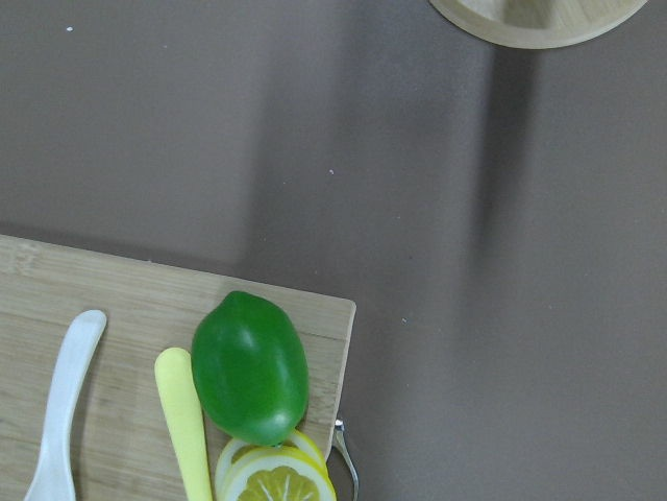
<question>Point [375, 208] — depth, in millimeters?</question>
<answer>268 millimeters</answer>
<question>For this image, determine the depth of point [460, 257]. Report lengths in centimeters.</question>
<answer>26.2 centimeters</answer>
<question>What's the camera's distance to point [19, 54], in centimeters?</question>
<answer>29.2 centimeters</answer>
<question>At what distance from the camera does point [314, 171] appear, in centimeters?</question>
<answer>27.2 centimeters</answer>
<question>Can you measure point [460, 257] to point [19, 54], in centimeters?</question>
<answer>28.9 centimeters</answer>
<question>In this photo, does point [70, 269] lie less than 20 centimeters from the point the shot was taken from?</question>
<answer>no</answer>
